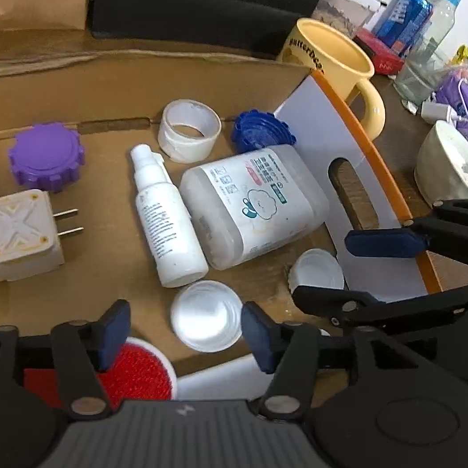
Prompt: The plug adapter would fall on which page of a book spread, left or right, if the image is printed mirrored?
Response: Right.

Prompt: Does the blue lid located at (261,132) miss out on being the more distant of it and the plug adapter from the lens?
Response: No.

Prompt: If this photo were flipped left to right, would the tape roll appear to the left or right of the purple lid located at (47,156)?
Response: Left.

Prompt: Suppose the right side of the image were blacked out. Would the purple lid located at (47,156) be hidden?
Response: No.

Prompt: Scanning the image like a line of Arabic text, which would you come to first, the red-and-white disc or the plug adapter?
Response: The red-and-white disc.

